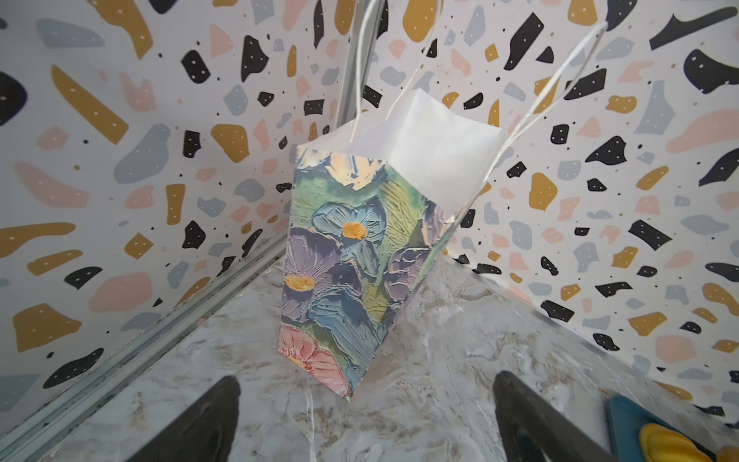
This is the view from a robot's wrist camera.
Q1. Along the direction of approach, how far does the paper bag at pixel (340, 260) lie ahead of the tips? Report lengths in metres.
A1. Roughly 0.123 metres

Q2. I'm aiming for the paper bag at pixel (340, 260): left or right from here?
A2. Left

